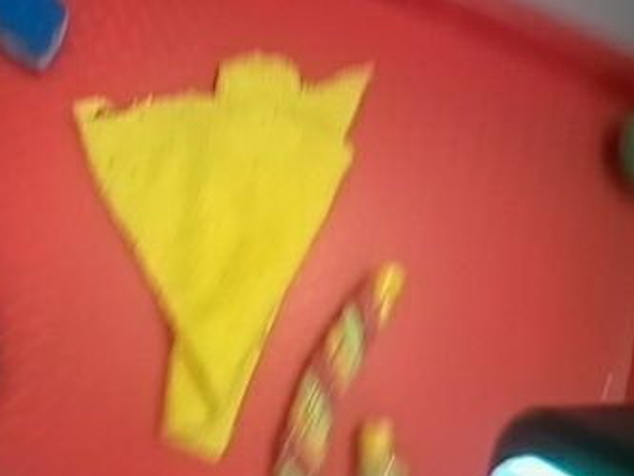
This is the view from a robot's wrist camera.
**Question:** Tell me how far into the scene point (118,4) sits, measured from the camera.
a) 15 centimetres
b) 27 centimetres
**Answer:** b

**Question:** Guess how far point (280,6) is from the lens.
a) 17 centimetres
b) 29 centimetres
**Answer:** b

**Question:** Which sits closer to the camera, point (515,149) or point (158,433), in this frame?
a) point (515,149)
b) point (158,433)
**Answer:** b

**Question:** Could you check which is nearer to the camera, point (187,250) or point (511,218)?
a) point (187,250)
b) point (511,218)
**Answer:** a

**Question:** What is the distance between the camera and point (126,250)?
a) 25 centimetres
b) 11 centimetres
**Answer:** a

